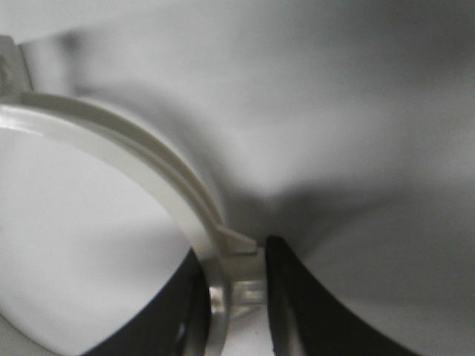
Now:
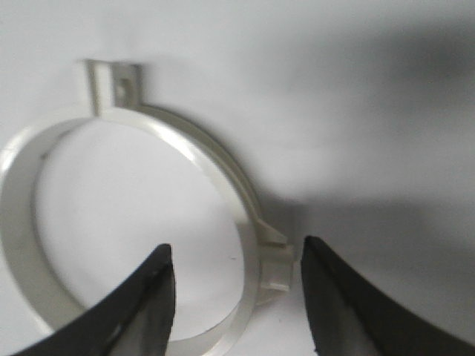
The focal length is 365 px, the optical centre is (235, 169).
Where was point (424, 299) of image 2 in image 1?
[427, 294]
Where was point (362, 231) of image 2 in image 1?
[343, 220]
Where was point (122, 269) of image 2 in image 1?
[66, 292]
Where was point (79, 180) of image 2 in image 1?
out of view
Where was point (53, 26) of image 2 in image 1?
out of view
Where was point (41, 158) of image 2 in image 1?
out of view
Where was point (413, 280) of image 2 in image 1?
[411, 273]
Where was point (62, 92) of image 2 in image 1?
out of view
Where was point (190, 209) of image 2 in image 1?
[132, 214]
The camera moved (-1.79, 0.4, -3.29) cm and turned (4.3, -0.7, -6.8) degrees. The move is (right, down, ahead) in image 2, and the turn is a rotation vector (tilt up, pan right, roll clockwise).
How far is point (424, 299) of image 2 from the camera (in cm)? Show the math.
Match in image 1: (427, 294)
Lens distortion: small
Without the rotation = (427, 294) rotated by (-4.3, 0.7, 6.8) degrees = (420, 350)
Parallax in y = 350 - 299 = 51 px
Pixels from centre = 350 - 169 = 181 px
Depth = (focal length · move down - pixels from centre · move ahead) / parallax = (365 · 0.4 - 181 · (-3.29)) / 51 = (146 - (-595.49)) / 51 = 741.49 / 51 = 14.5 cm
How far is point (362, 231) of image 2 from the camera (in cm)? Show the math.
Match in image 1: (343, 220)
Lens distortion: small
Without the rotation = (343, 220) rotated by (-4.3, 0.7, 6.8) degrees = (341, 261)
Parallax in y = 261 - 231 = 30 px
Pixels from centre = 261 - 169 = 92 px
Depth = (focal length · move down - pixels from centre · move ahead) / parallax = (365 · 0.4 - 92 · (-3.29)) / 30 = (146 - (-302.68)) / 30 = 448.68 / 30 = 15.0 cm
